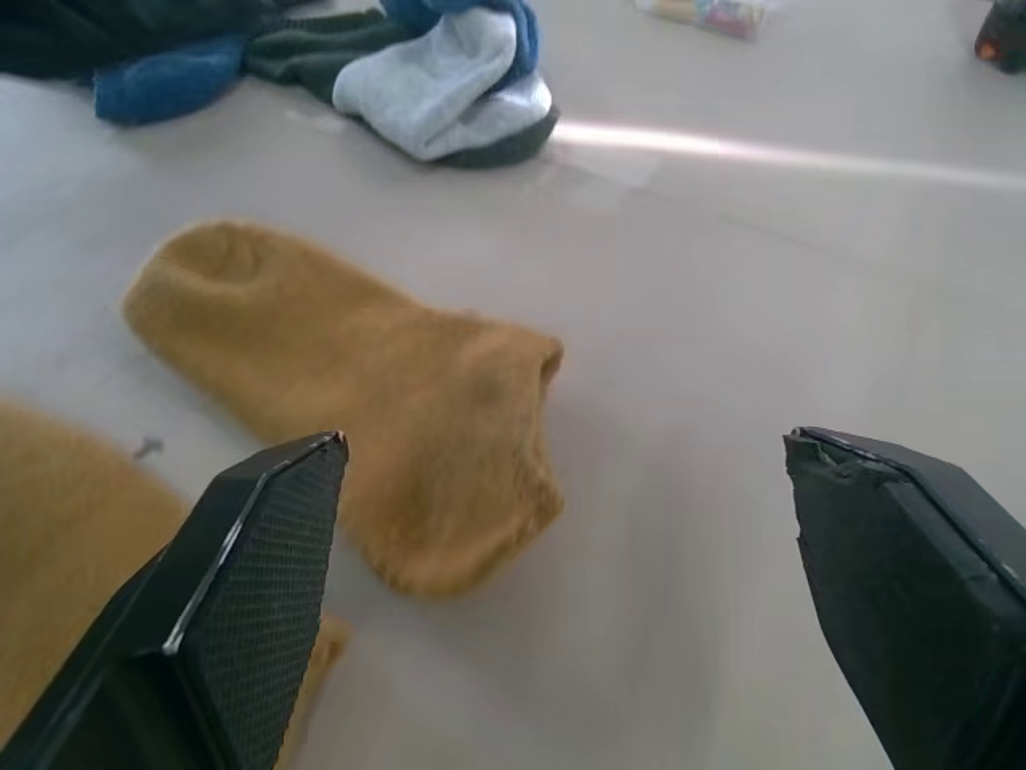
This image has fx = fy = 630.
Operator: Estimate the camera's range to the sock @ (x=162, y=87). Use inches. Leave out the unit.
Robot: 11.6
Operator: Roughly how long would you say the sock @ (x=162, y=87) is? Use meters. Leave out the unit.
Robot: 0.068
